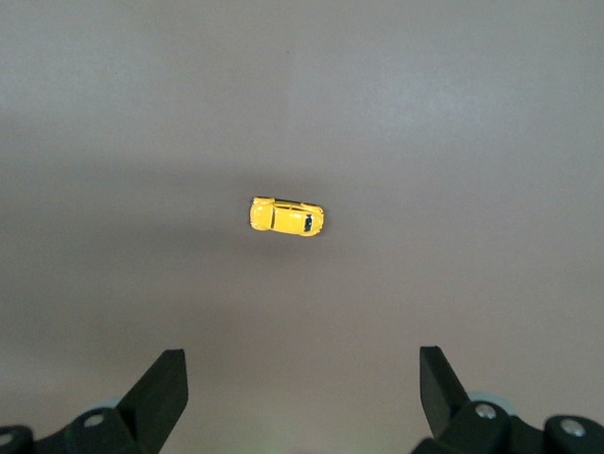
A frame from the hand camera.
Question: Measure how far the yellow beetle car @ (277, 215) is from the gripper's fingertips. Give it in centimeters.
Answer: 39.1 centimetres

